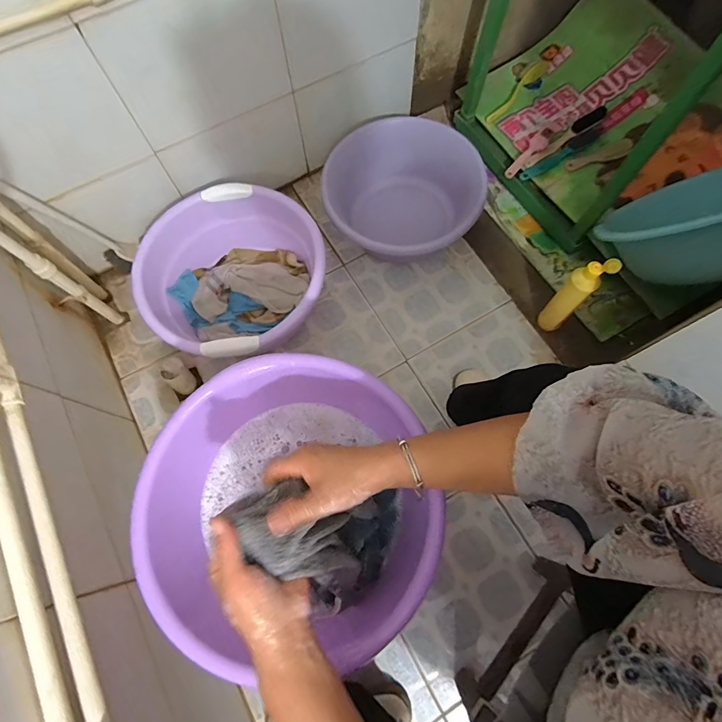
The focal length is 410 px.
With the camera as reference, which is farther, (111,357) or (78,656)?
(111,357)

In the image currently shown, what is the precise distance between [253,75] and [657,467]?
0.959m

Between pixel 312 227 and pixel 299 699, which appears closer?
pixel 299 699

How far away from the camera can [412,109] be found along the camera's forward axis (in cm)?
111.7

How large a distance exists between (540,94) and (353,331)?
0.815 metres

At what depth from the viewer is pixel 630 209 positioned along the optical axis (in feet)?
3.246

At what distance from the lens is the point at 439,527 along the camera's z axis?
0.484 metres

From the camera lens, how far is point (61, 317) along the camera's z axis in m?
0.852

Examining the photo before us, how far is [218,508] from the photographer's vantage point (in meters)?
0.594

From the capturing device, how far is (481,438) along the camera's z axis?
381 mm

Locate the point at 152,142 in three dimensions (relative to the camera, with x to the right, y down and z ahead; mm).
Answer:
(-426, -448, 844)

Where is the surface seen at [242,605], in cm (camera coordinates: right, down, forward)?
(-9.5, 19.5, 32.9)

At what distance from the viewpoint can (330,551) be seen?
442 millimetres

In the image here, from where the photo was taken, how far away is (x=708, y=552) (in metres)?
0.240

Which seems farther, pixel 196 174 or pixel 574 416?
pixel 196 174

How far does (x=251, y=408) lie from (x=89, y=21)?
0.646 m

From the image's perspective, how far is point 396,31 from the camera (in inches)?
36.10

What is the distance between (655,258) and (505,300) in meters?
0.384

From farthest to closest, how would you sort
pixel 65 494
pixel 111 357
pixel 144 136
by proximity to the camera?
pixel 111 357
pixel 144 136
pixel 65 494

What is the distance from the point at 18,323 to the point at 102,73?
451mm

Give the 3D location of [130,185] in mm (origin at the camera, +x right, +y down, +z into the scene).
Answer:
(-505, -385, 903)

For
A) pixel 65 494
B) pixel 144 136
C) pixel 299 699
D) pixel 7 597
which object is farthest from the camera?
pixel 144 136

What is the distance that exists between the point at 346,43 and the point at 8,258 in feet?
2.626
